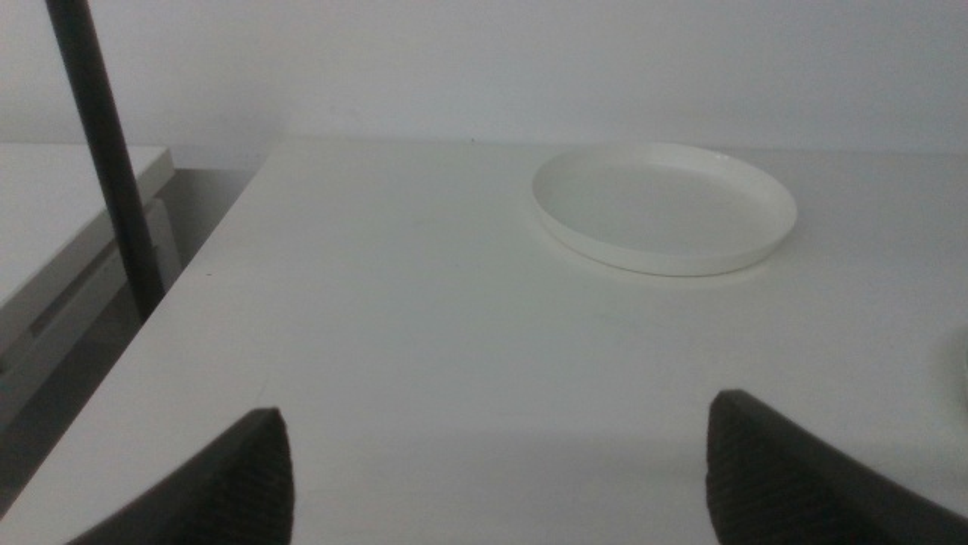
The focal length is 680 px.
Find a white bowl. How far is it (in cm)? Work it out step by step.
Pixel: (663, 205)
Opposite edges: (540, 209), (796, 209)
Apparent span = 796 - 540 = 256 px
Real span ≈ 17.9 cm
Distance from the camera = focal length * real span / apparent span = 680 * 17.9 / 256 = 47.5 cm
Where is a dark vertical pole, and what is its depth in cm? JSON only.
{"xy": [105, 152], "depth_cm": 38.3}
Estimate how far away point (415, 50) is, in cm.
58.4
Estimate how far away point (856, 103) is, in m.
0.59
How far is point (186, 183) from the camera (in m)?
0.67
